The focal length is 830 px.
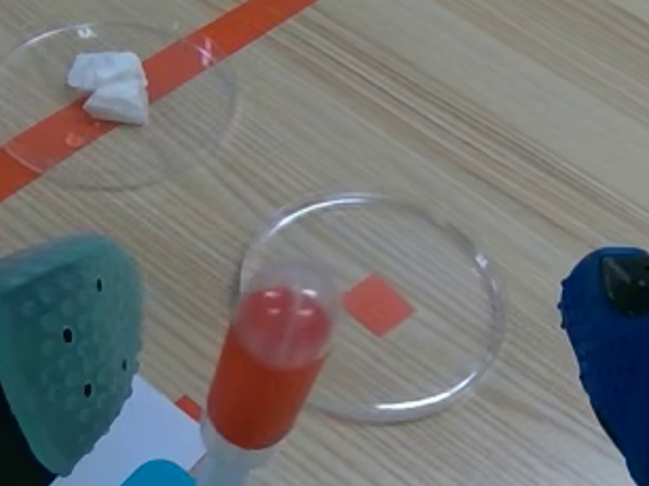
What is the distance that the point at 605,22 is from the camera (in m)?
0.408

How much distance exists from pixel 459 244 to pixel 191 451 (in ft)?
0.406

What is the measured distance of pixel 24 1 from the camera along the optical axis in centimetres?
36.1

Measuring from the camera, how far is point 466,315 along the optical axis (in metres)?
0.289

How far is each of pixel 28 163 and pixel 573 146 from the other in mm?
216

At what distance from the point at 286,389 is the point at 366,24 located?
12.10 inches

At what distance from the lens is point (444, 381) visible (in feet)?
0.893

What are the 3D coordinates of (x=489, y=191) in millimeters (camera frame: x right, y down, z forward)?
(66, -21, 327)

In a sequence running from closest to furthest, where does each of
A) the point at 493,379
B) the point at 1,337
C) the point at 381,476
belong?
the point at 1,337 < the point at 381,476 < the point at 493,379

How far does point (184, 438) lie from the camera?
0.251 m

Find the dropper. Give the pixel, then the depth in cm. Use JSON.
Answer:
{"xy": [233, 436], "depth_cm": 10.7}

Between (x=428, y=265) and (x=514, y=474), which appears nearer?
(x=514, y=474)

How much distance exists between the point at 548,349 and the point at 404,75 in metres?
0.144

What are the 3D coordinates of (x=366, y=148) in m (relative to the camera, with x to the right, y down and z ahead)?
(0.018, -0.038, 0.334)

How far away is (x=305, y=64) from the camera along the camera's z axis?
1.180ft

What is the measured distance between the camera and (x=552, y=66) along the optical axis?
14.98 inches

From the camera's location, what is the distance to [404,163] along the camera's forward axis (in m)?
0.331

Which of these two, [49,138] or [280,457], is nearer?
[280,457]
